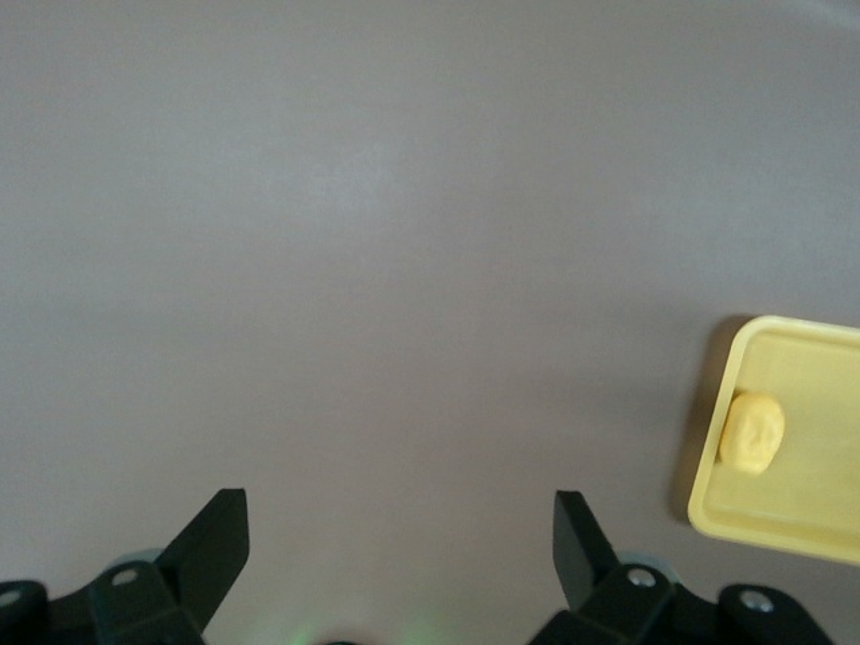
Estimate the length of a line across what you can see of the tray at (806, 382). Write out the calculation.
Real size: about 26.1 cm
Opposite edges: (762, 546), (797, 319)
Size in pixels = sqrt((797 - 762)^2 + (546 - 319)^2) = 230 px
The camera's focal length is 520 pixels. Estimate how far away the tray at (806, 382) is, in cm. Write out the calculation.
Distance = focal length * real size / size in pixels = 520 * 26.1 / 230 = 59.0 cm
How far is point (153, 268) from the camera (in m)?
0.64
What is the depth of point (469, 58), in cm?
55.9
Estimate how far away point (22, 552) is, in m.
0.73
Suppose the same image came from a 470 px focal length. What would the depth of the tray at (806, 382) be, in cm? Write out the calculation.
Distance = focal length * real size / size in pixels = 470 * 26.1 / 230 = 53.3 cm
